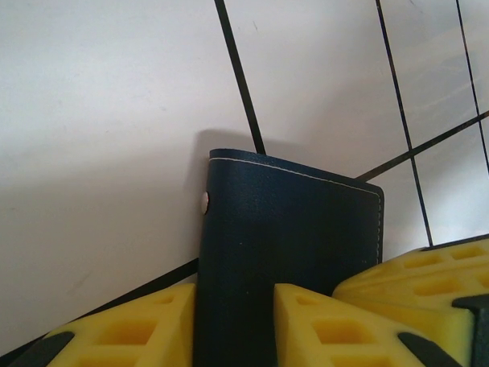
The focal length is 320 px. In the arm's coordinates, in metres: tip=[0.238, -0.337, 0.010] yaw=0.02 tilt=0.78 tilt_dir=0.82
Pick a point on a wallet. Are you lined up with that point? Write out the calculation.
Wallet: pixel (296, 229)
Where the gripper would land, going straight down: (234, 298)
Error right in the image ≈ 0.016 m
Error up in the image ≈ 0.020 m
Image right, in the arm's axes = (cos(yaw), sin(yaw)) = (cos(0.02), sin(0.02)) = (1.000, 0.020)
Image up, in the arm's axes = (-sin(yaw), cos(yaw)) = (-0.020, 1.000)
Move = error right × image right + error up × image up = 0.016 × (1.000, 0.020) + 0.020 × (-0.020, 1.000) = (0.016, 0.020) m
New position = tip + move = (0.238, -0.337) + (0.016, 0.020) = (0.254, -0.317) m
Length of the move = √(0.016² + 0.020²) = 0.026 m
Lined up (within 0.02 m)? 0.026 ≥ 0.02, so no
